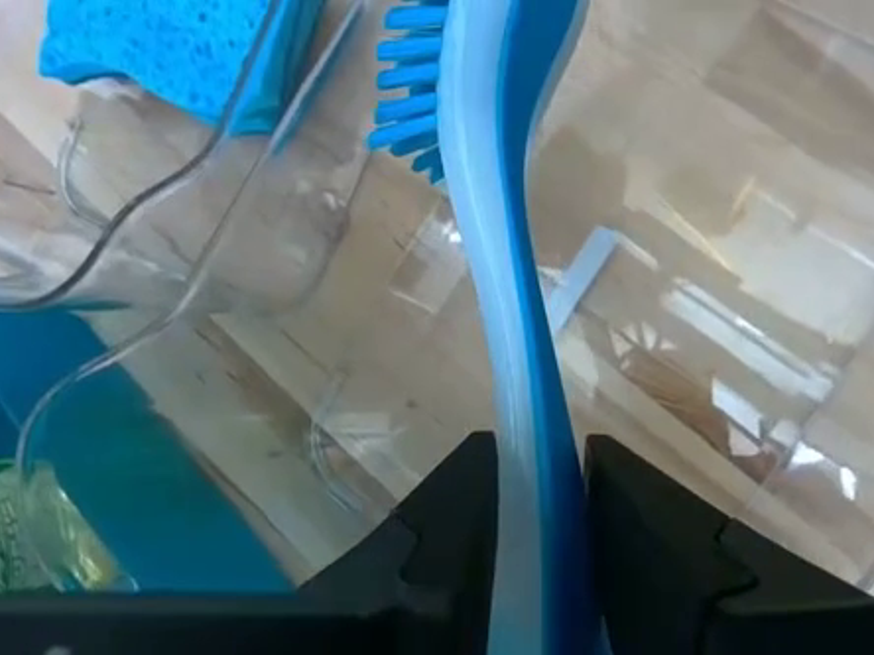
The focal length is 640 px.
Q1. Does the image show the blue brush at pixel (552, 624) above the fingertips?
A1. no

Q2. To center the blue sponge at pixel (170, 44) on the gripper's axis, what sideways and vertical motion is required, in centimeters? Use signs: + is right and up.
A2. [-13.3, 8.6]

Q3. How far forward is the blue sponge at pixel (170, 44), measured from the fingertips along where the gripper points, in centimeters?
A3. 16.8

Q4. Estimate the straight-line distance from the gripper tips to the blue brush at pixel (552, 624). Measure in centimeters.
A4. 2.8

